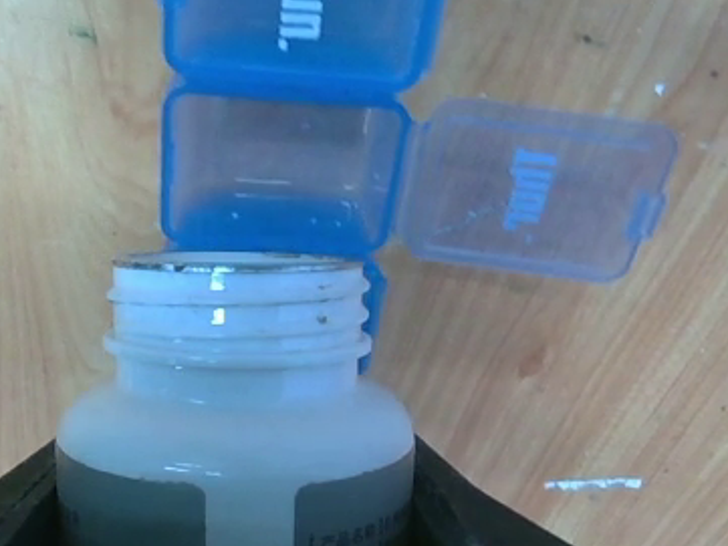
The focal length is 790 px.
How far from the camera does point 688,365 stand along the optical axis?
0.620 feet

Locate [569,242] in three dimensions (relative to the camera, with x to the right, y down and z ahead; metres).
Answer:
(0.034, -0.005, 0.136)

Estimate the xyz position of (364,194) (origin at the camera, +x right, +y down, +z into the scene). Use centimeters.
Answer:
(0.0, -1.3, 13.8)

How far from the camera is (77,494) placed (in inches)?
3.62

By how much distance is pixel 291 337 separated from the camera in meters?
0.09

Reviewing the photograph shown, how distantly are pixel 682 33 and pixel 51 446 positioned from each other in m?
0.13

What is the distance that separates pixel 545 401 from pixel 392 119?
0.301 ft

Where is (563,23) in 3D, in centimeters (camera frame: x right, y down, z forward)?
(3.4, -4.3, 14.3)

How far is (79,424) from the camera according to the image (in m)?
0.09

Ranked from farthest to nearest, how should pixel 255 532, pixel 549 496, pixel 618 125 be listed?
pixel 549 496 → pixel 618 125 → pixel 255 532

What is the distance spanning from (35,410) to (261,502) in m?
0.10

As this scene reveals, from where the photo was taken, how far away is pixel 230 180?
0.13 meters

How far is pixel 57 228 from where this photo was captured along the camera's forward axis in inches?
5.83

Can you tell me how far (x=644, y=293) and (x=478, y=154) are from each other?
6.8 cm

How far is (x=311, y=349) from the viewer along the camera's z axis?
9.5cm

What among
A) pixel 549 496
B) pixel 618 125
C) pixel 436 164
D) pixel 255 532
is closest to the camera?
pixel 255 532

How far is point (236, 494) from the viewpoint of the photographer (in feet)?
0.28

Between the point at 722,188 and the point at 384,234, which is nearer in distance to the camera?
the point at 384,234

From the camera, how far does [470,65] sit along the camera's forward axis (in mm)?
144

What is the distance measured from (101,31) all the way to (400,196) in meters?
0.06

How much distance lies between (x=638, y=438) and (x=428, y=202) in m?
0.10

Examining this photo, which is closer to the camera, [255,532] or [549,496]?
[255,532]

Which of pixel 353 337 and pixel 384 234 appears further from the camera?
pixel 384 234
